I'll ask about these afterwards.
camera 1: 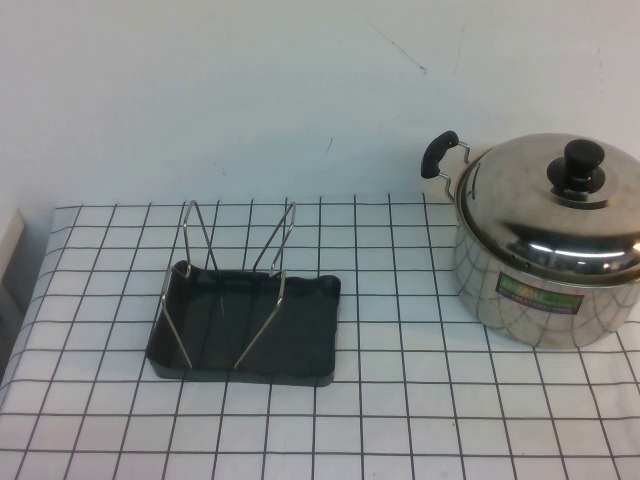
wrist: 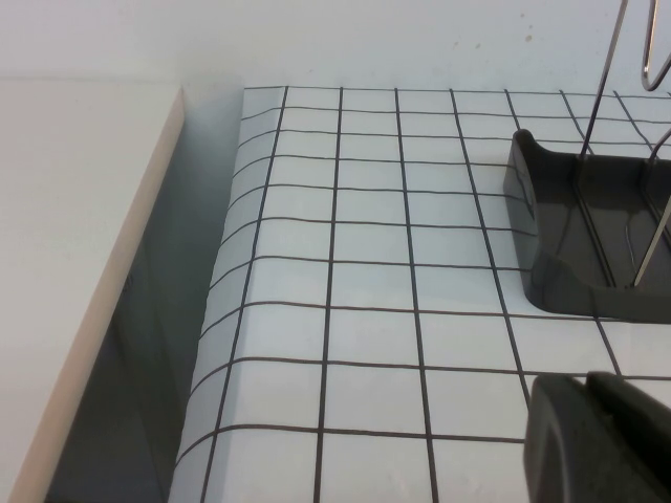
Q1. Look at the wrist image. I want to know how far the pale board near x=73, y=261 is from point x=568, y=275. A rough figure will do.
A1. approx 29 cm

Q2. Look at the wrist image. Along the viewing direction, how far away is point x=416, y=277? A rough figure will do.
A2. About 39 cm from the camera.

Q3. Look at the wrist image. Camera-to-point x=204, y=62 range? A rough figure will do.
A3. Point x=204, y=62 sits about 56 cm away.

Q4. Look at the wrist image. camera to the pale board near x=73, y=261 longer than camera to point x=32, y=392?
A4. yes

